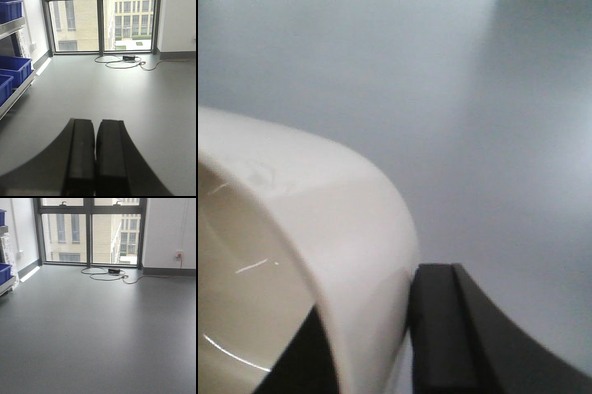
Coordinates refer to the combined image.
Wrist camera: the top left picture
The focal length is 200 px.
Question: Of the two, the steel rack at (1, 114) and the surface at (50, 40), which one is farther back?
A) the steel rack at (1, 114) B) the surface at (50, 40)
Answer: B) the surface at (50, 40)

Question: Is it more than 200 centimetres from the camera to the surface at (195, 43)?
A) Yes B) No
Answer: A) Yes

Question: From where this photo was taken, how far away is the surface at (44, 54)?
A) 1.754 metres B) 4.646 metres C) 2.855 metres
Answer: C) 2.855 metres

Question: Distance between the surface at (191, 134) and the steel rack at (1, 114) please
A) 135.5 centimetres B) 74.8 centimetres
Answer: A) 135.5 centimetres

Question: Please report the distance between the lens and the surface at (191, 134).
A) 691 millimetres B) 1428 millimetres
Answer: B) 1428 millimetres

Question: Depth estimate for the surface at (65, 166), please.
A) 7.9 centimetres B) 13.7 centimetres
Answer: A) 7.9 centimetres

